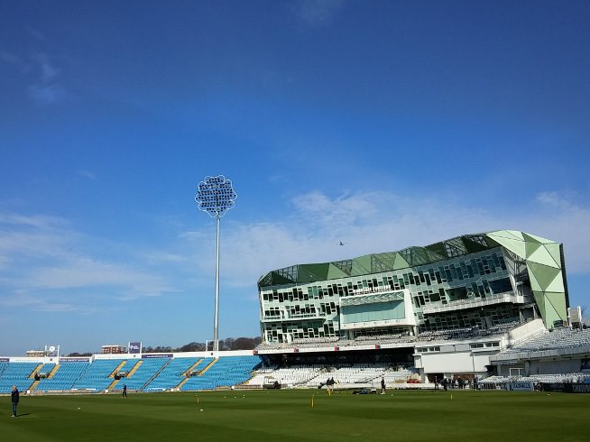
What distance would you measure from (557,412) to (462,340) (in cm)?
5557

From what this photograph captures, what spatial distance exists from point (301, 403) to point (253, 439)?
79.8 feet

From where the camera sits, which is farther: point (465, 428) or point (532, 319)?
point (532, 319)

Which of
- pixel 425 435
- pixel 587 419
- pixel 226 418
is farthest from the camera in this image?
pixel 226 418

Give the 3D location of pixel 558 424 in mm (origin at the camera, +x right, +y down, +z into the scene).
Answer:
(10162, 7850, 20499)

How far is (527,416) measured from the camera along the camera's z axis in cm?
2450

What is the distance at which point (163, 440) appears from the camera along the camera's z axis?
18.5 metres

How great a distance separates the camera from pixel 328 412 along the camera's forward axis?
30283 millimetres

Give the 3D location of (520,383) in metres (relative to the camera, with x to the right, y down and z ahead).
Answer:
(25.40, 18.35, 59.85)

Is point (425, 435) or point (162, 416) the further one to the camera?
point (162, 416)

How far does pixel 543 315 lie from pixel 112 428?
73298mm

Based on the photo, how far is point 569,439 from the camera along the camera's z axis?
629 inches

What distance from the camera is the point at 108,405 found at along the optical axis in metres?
45.6

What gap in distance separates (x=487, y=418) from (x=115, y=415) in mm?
22033

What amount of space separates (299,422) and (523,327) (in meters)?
62.1

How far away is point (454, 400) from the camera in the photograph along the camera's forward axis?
41.2 m

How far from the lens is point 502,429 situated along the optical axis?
1908cm

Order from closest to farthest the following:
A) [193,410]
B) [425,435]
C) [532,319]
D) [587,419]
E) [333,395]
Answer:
[425,435]
[587,419]
[193,410]
[333,395]
[532,319]

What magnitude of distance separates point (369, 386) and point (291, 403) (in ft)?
108

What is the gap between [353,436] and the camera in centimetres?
1836

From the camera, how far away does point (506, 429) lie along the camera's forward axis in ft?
62.4

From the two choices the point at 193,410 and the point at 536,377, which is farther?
the point at 536,377

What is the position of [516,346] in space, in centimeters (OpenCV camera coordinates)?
(3007, 1714, 7242)
